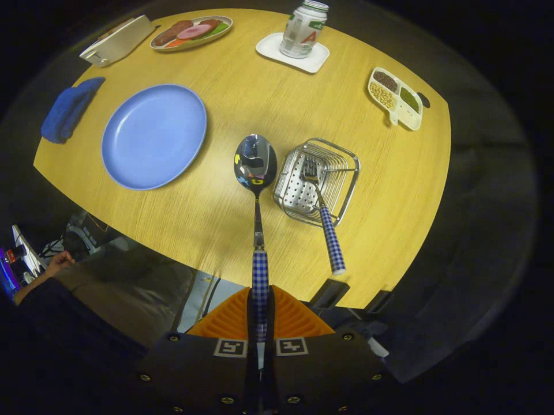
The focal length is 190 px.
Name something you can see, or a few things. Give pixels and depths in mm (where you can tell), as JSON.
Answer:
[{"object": "spoon", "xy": [256, 167]}, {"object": "table", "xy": [246, 98], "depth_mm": 273}, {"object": "wire cutlery holder", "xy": [344, 173]}, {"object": "blue plate", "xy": [154, 136], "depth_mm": 252}, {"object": "fork", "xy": [322, 213]}]

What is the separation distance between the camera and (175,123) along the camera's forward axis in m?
0.254

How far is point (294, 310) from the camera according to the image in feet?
0.320

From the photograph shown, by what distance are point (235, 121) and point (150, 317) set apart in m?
0.498

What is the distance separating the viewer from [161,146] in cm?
25.8

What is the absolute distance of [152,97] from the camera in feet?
0.741

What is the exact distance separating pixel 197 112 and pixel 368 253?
437mm

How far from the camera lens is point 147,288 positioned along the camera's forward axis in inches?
14.32

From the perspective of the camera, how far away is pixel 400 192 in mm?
338

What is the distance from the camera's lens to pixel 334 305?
13.82 inches

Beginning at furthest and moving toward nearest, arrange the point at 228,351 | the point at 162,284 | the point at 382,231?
the point at 162,284
the point at 382,231
the point at 228,351

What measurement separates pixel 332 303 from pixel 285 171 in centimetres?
32.2

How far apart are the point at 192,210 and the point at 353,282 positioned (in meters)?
0.362

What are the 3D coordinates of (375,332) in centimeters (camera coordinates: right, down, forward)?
(40.3, 55.3, 50.5)

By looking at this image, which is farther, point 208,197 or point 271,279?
point 271,279

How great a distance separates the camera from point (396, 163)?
0.327 m

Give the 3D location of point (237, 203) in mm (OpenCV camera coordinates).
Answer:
(-63, -8, 296)

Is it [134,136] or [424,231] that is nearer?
[134,136]
